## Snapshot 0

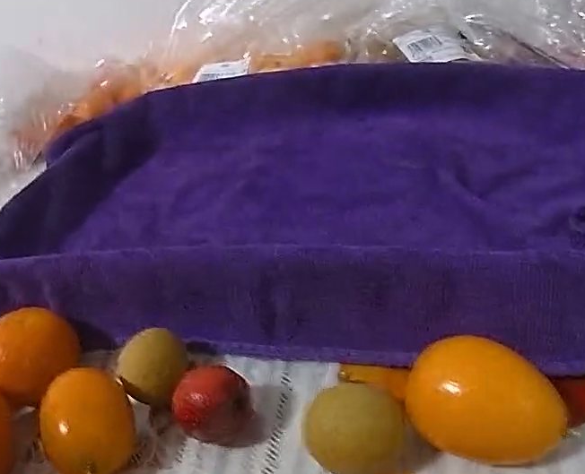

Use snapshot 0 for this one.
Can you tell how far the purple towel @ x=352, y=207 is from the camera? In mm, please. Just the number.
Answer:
248
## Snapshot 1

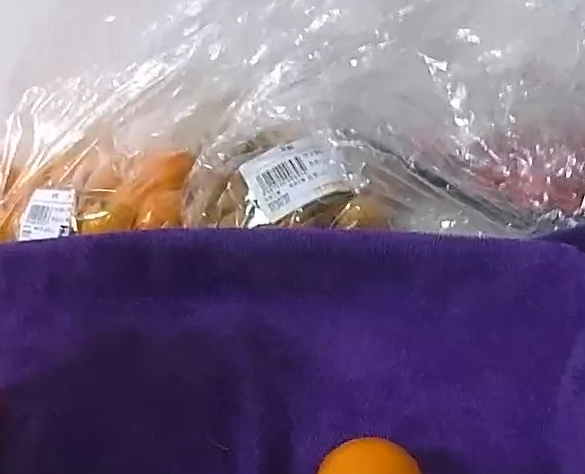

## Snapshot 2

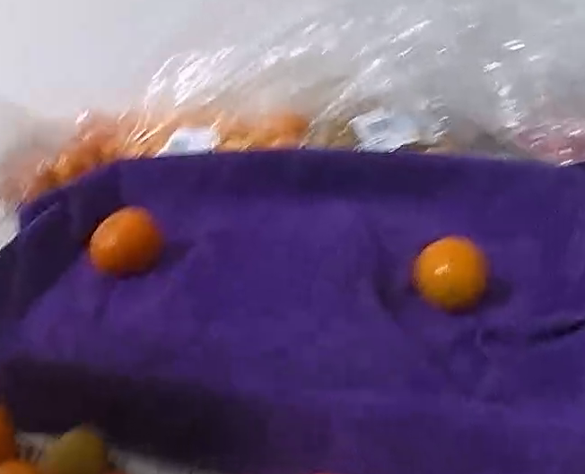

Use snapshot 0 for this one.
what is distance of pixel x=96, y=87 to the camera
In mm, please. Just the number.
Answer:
462
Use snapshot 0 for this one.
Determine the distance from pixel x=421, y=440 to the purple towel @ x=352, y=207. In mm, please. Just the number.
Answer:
127
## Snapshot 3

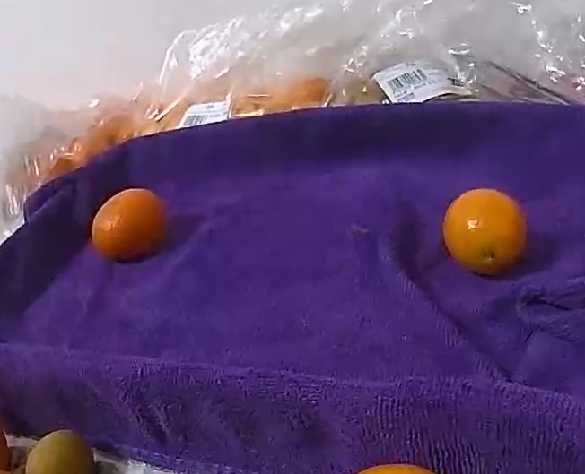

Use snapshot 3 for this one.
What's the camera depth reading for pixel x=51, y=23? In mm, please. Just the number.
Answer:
532
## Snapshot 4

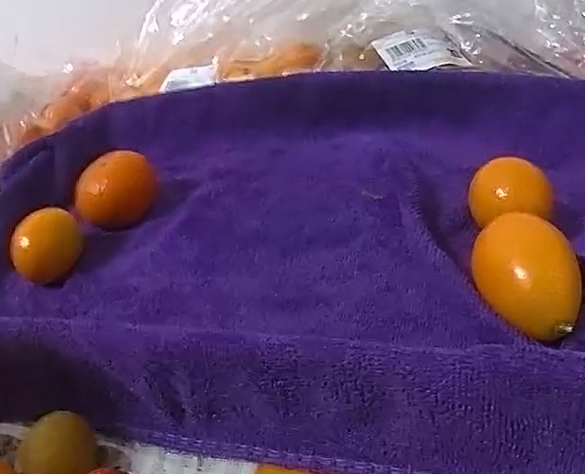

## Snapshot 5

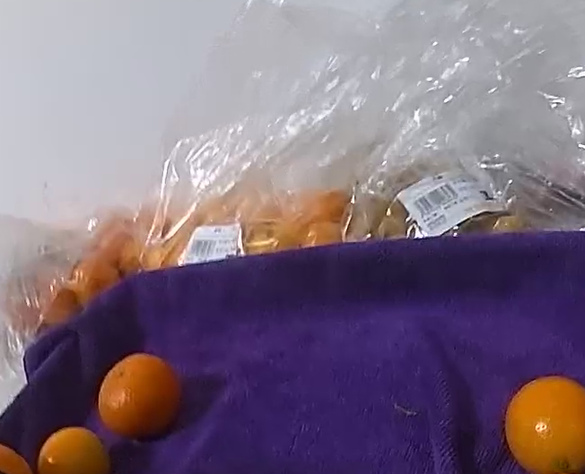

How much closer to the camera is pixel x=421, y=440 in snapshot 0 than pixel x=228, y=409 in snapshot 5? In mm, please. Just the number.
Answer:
101
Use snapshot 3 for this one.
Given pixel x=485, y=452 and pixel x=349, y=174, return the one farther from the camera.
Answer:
pixel x=349, y=174
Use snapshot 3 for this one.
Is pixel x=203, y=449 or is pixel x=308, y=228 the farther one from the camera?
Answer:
pixel x=308, y=228
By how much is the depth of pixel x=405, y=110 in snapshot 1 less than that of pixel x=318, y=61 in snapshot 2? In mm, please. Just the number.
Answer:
178
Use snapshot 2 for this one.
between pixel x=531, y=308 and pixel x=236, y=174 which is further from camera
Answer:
pixel x=236, y=174
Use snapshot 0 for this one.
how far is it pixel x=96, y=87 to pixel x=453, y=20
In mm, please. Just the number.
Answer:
297
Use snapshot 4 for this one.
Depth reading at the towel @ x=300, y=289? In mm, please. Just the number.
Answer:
194
